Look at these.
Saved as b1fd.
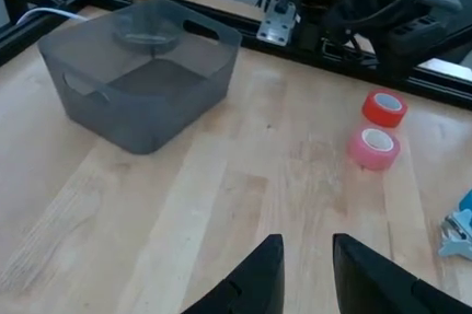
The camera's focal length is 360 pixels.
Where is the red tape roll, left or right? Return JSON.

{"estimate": "right"}

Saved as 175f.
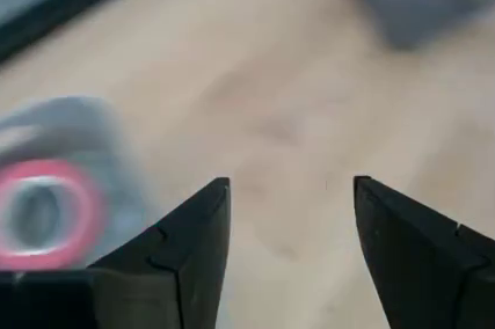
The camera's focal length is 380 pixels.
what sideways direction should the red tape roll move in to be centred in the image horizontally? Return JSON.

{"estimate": "right"}

